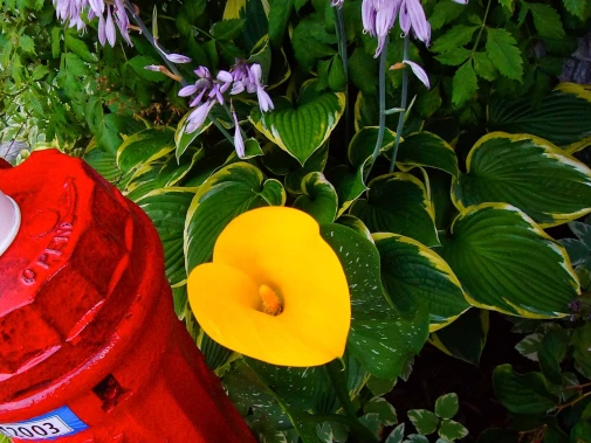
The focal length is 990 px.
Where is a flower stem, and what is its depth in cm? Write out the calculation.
Pixel: (401, 105)
Edges: (391, 172), (407, 35)
Apparent size = √((407 - 391)² + (172 - 35)²) = 138 px
Actual size ≈ 12.1 cm
Depth = focal length × actual size / apparent size = 990 × 12.1 / 138 = 86.8 cm
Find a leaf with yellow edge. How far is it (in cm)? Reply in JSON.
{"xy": [528, 179], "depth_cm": 94.7}
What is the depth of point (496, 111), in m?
1.023
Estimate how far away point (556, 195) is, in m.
0.926
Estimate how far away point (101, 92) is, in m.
1.048
